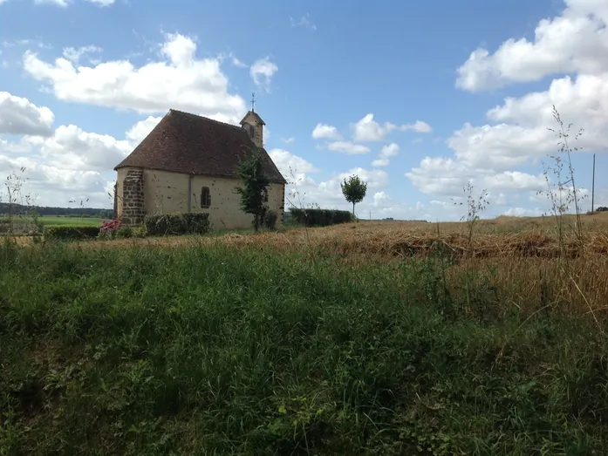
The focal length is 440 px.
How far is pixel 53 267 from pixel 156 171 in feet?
66.4

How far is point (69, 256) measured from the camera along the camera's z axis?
577 cm

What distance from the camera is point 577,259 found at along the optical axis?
4.73 metres

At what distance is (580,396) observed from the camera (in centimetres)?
307

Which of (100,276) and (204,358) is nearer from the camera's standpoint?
(204,358)

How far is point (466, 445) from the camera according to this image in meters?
2.86

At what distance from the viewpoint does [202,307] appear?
4376 mm

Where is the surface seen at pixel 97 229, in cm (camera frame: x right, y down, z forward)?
(-891, 8, 1906)

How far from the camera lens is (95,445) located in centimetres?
332

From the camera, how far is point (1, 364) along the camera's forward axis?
3.95m

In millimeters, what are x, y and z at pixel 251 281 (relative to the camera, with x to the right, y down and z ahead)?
(-600, 611, 5067)

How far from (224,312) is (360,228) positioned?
24.0ft

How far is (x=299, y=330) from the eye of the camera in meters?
4.02

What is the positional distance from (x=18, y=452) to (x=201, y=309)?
177 centimetres

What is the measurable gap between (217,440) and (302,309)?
1.40m

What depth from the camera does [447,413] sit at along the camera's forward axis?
3.07 metres

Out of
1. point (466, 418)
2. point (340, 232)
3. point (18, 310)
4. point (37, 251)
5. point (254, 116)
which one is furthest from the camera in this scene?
point (254, 116)

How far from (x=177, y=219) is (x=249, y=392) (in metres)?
15.8

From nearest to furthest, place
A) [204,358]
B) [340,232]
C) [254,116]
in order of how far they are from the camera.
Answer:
[204,358], [340,232], [254,116]

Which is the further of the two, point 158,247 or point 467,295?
point 158,247

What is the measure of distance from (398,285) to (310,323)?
1.07m

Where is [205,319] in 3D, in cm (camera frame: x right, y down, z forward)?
(-95, 89, 427)

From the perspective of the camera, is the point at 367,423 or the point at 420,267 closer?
the point at 367,423
